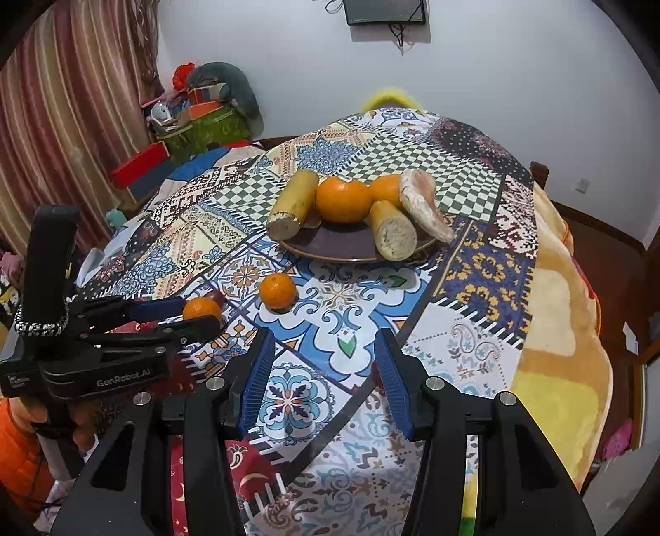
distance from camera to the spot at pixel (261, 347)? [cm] Somewhere near 9.7 cm.
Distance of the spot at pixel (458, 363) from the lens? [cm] The depth is 16.2 cm.
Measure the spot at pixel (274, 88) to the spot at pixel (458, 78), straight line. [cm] I get 109.1 cm.
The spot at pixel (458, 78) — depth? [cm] It's about 85.5 cm away.
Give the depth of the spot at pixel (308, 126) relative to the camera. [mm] About 1431 mm from the camera.
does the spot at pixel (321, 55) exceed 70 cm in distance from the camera Yes.
